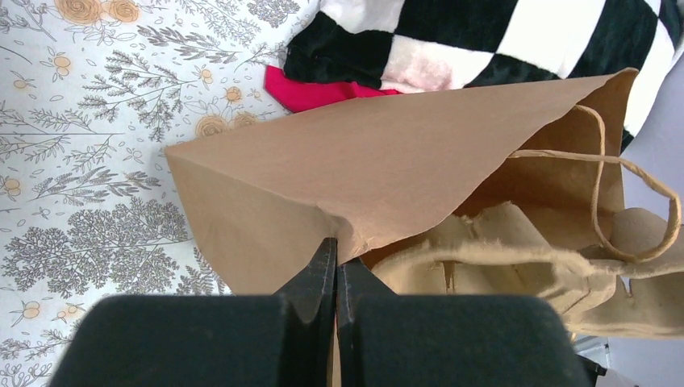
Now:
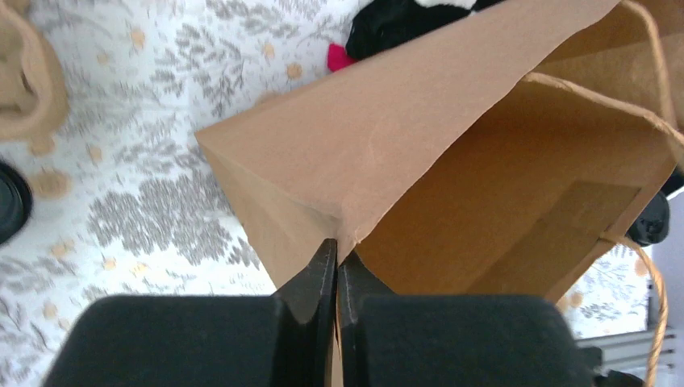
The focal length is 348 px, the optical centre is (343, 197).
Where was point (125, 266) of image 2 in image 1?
[51, 313]
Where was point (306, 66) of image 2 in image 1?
[245, 89]
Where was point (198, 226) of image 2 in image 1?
[140, 257]
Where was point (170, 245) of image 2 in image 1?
[108, 281]
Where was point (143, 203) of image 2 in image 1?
[73, 237]
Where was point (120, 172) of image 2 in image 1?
[44, 205]
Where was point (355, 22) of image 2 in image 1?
[290, 48]
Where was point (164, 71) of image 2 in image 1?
[94, 96]
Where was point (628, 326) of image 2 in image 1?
hidden
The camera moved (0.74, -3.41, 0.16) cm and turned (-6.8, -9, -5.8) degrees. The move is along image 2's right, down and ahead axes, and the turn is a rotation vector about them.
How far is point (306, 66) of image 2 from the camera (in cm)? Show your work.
Same point in image 1: (245, 89)
Lens distortion: small
Corrected for the turn = (245, 89) rotated by (6.8, 9, 5.8) degrees = (312, 39)
Shift in y = 39 - 66 = -27 px
Pixels from centre = 39 - 197 = -158 px
Depth = (focal length * move down - pixels from centre * move ahead) / shift = (348 * (-3.41) - (-158) * 0.16) / (-27) = (-1186.68 - (-25.28)) / (-27) = -1161.4 / (-27) = 43.0 cm
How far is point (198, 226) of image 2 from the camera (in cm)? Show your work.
Same point in image 1: (140, 257)
Lens distortion: small
Corrected for the turn = (140, 257) rotated by (6.8, 9, 5.8) degrees = (207, 196)
Shift in y = 196 - 226 = -30 px
Pixels from centre = 196 - 197 = -1 px
Depth = (focal length * move down - pixels from centre * move ahead) / shift = (348 * (-3.41) - (-1) * 0.16) / (-30) = (-1186.68 - (-0.16)) / (-30) = -1186.52 / (-30) = 39.6 cm
